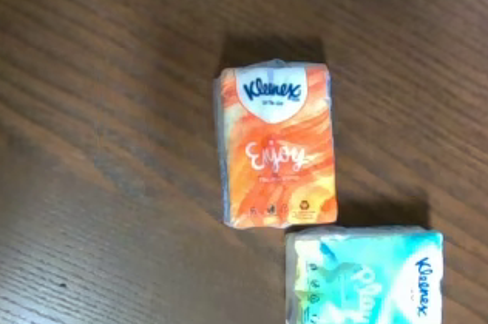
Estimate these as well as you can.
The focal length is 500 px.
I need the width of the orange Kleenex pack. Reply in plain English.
The orange Kleenex pack: about 5.3 cm.

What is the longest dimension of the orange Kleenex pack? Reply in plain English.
I'd say 7.6 cm.

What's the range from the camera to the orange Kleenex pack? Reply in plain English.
Somewhere near 22.9 cm.

